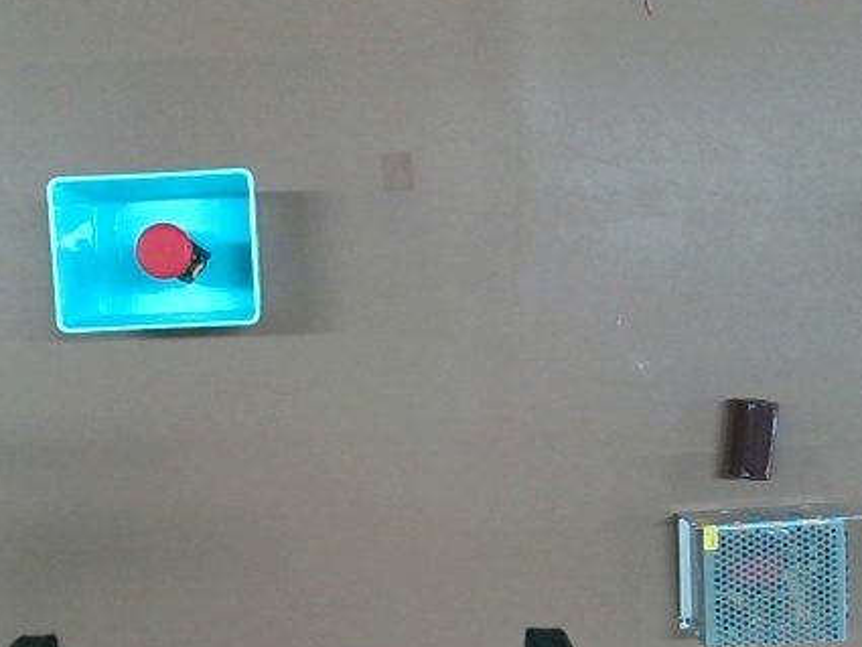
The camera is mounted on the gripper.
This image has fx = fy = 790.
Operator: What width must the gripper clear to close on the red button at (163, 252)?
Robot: About 40 mm.
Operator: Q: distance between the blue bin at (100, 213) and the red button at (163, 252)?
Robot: About 111 mm.
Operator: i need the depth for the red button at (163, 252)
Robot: About 542 mm.
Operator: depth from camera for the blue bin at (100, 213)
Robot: About 619 mm.
